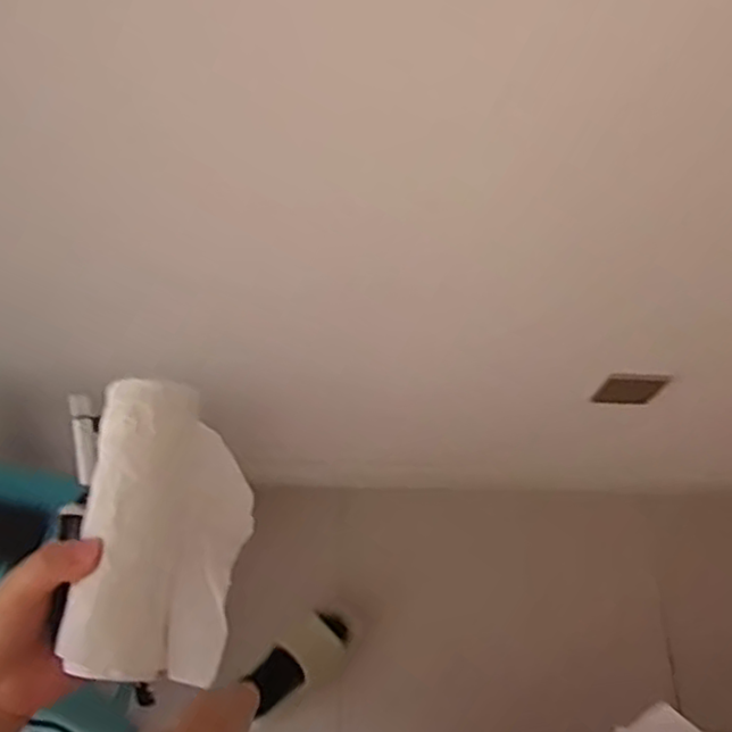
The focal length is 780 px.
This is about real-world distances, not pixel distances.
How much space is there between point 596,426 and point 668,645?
17.86 inches

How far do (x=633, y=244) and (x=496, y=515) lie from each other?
0.639m

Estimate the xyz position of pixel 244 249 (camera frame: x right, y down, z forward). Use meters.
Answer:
(-0.232, -0.223, 1.495)

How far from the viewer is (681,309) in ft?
5.297

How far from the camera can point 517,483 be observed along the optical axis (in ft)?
5.575

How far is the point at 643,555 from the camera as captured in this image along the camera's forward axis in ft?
5.477

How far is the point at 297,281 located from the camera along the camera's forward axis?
1542mm

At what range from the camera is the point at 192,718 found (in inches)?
39.02

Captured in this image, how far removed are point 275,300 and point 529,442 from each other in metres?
0.629

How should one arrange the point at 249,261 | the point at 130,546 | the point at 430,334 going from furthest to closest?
the point at 430,334 → the point at 249,261 → the point at 130,546

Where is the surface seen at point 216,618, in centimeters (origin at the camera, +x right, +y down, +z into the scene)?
(-6.8, 11.6, 35.3)

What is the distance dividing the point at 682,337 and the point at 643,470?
292mm

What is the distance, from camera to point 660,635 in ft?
4.966

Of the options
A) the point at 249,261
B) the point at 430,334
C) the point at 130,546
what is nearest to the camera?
the point at 130,546

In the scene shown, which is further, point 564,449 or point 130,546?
point 564,449

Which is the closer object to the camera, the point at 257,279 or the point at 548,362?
the point at 257,279

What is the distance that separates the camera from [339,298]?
1589 mm

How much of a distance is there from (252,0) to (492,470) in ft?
3.388

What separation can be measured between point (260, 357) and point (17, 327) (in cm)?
45.4

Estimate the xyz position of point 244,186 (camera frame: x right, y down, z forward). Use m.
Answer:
(-0.230, -0.340, 1.485)

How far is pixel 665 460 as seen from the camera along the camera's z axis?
1658 millimetres

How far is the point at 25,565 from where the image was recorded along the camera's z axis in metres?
0.354

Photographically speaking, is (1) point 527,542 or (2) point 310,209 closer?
(2) point 310,209
